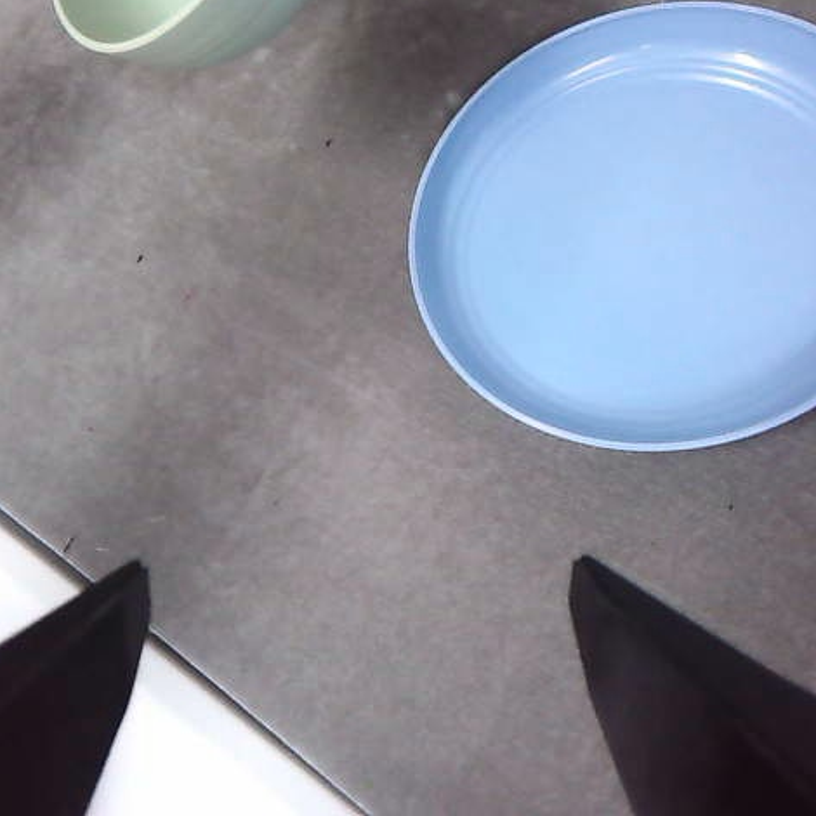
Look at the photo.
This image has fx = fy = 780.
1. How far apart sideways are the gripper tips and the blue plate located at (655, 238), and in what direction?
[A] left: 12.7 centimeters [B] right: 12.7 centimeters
B
